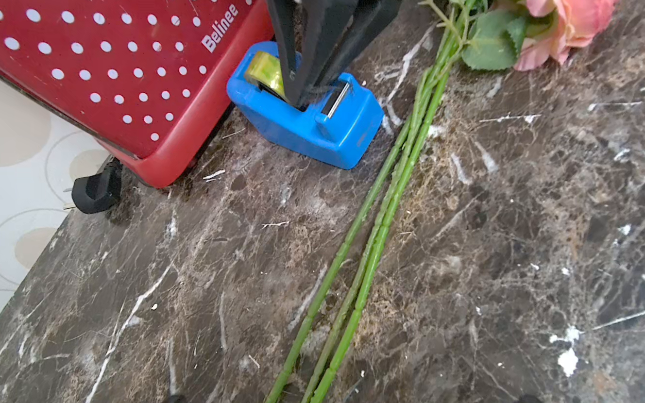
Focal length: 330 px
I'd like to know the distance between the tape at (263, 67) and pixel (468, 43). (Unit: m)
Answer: 0.138 metres
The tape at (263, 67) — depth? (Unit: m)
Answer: 0.237 metres
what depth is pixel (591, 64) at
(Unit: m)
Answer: 0.188 metres
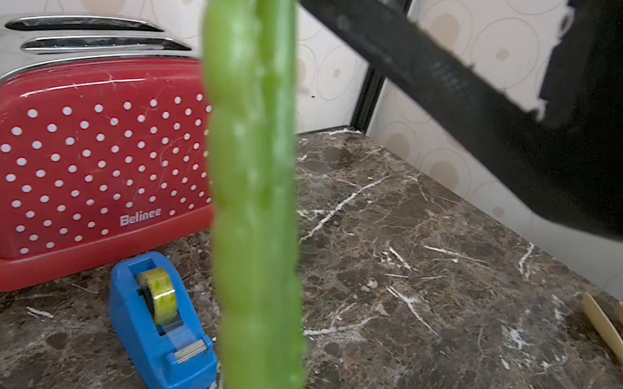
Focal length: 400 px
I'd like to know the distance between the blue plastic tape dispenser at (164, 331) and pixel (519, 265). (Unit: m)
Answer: 0.493 metres
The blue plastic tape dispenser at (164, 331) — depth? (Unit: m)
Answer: 0.315 metres
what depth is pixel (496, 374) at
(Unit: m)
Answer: 0.430 metres
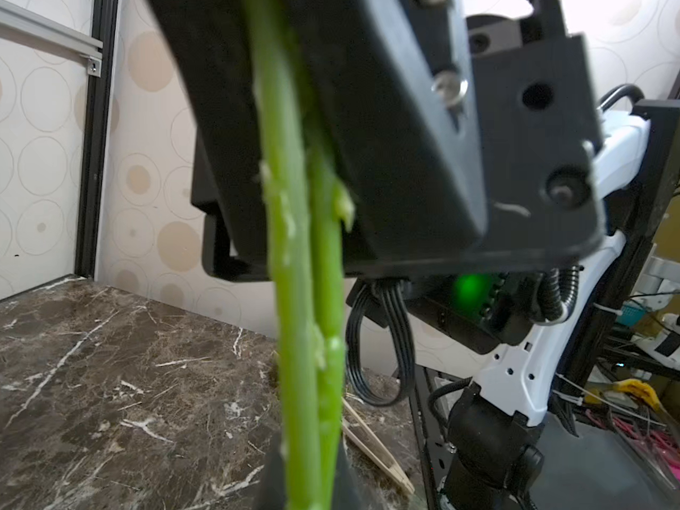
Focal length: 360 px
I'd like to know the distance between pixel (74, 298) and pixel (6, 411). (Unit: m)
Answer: 0.280 metres
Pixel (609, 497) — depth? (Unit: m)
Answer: 0.560 metres
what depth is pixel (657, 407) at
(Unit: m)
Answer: 0.852 metres
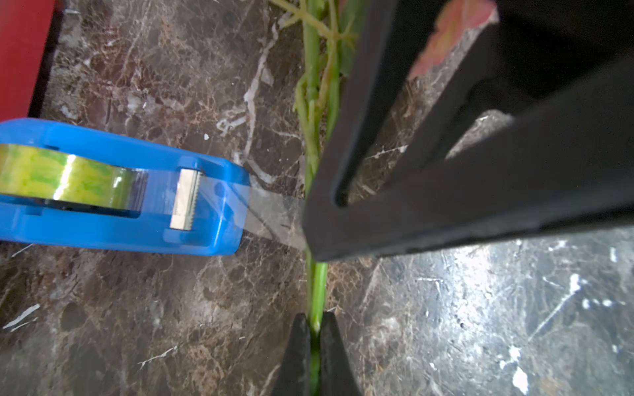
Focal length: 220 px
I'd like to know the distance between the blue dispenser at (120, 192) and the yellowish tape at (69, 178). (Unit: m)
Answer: 0.018 metres
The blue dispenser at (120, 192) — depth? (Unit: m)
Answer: 0.105 metres
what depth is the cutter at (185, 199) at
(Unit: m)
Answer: 0.097 metres
